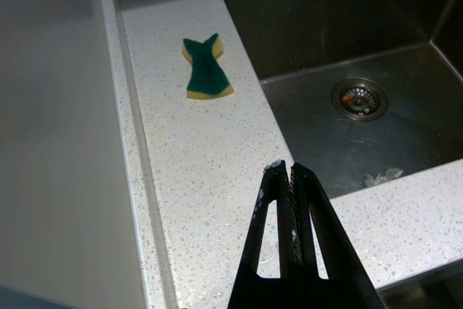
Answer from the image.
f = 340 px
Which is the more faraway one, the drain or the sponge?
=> the drain
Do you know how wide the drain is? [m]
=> 0.115 m
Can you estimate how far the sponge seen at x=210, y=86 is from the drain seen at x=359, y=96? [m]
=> 0.398 m
